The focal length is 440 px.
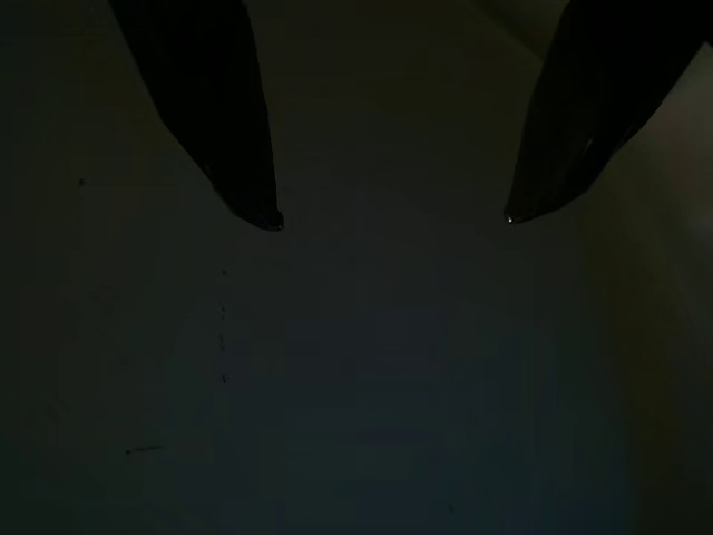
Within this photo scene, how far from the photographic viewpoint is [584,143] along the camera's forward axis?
0.077m

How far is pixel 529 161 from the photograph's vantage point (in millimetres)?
98

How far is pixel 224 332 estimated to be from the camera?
8.27 inches

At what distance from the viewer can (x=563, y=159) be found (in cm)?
8.4

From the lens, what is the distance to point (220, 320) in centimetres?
21.1
